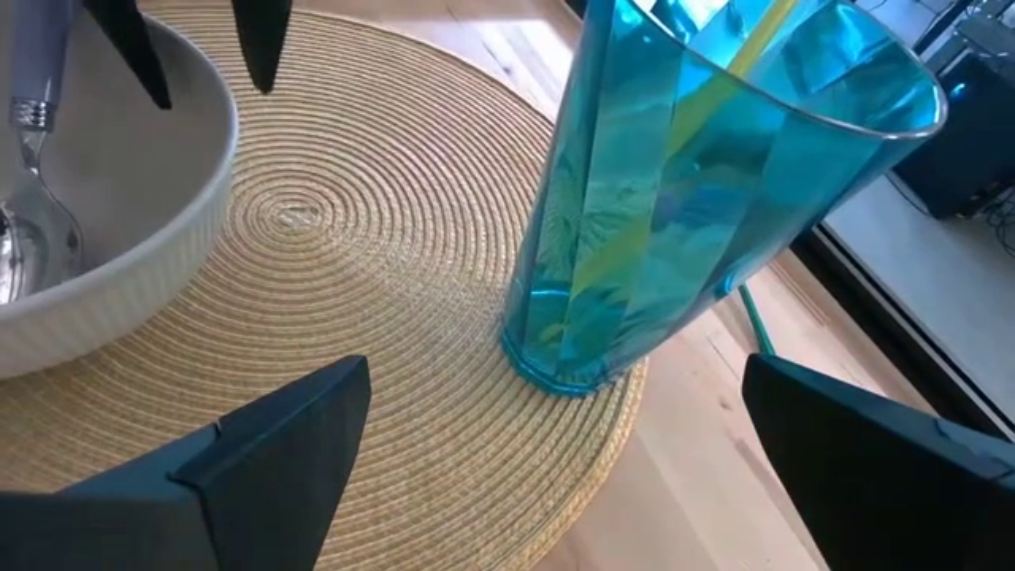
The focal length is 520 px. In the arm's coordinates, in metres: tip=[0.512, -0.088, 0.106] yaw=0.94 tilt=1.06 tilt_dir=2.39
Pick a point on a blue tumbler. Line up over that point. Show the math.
Blue tumbler: at (682, 208)
Spot straight below the gripper: (479, 519)
Offset right in the picture ≈ 0.030 m
Offset up in the picture ≈ 0.044 m
Picture right, in the arm's axes = (cos(yaw), sin(yaw)) = (cos(0.94), sin(0.94)) = (0.590, 0.808)
Picture up, in the arm's axes = (-sin(yaw), cos(yaw)) = (-0.808, 0.590)
Move = offset right * picture right + offset up * picture up = 0.030 * (0.590, 0.808) + 0.044 * (-0.808, 0.590) = (-0.018, 0.050) m
Target = tip + move = (0.512, -0.088) + (-0.018, 0.050) = (0.494, -0.038) m
Length of the move = sqrt((-0.018)^2 + 0.050^2) = 0.053 m
Lined up before moving (within 0.02 m)? 0.053 >= 0.02, so no
